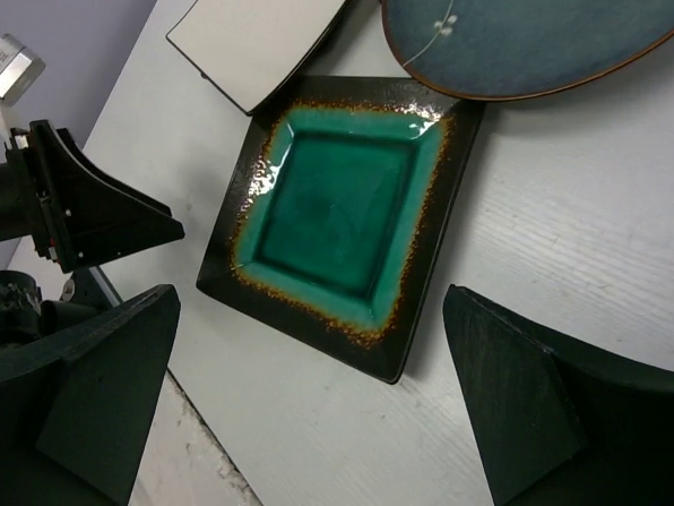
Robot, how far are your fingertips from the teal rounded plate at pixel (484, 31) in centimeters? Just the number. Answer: 24.4
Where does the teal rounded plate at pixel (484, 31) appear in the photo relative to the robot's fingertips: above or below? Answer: above
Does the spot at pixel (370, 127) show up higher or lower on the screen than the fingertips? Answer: higher
